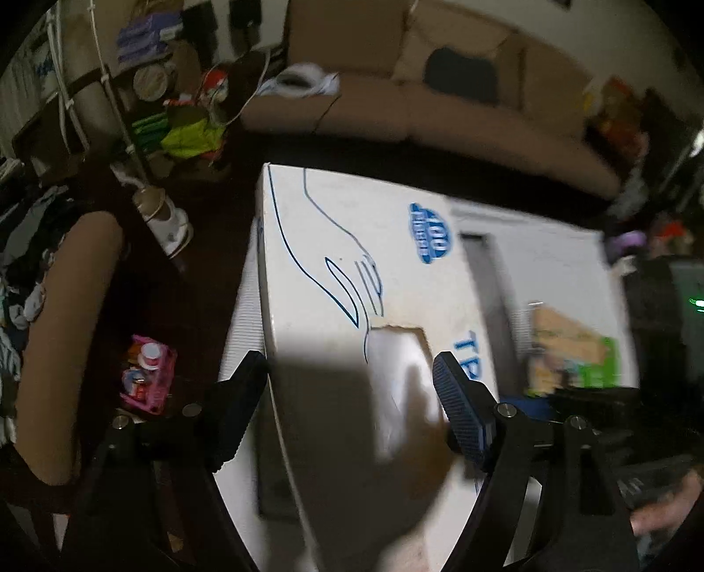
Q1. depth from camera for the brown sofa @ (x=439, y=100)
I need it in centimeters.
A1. The brown sofa @ (x=439, y=100) lies at roughly 91.3 cm from the camera.

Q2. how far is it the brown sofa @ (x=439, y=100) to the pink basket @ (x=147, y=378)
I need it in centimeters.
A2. The brown sofa @ (x=439, y=100) and the pink basket @ (x=147, y=378) sit about 146.4 cm from each other.

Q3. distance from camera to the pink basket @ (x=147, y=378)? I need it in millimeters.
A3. In camera coordinates, the pink basket @ (x=147, y=378) has a depth of 598 mm.

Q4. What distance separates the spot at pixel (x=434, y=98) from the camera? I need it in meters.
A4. Measured from the camera, the spot at pixel (x=434, y=98) is 0.916 m away.

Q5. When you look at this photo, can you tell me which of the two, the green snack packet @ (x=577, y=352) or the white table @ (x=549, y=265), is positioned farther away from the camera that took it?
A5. Given the green snack packet @ (x=577, y=352) and the white table @ (x=549, y=265), the farther one from the lens is the white table.

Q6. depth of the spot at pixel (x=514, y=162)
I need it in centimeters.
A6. The spot at pixel (x=514, y=162) sits 85.7 cm from the camera.

